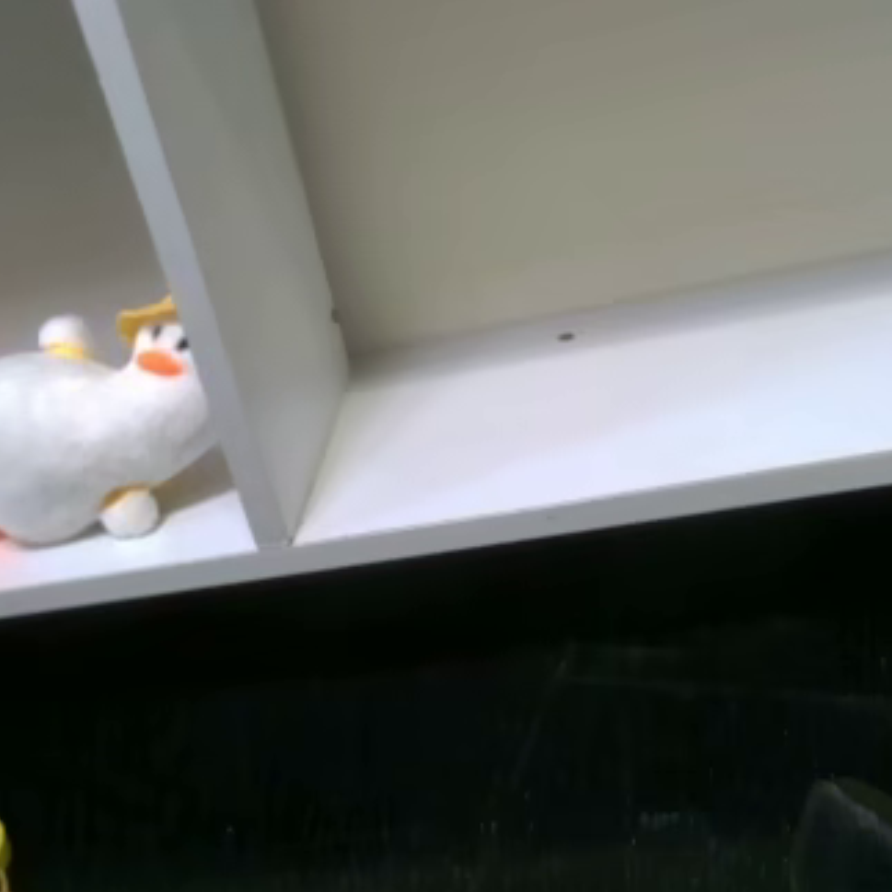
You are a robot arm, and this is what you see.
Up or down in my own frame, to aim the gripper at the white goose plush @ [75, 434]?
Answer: down
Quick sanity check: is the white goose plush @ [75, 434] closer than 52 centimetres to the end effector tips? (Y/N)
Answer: Y
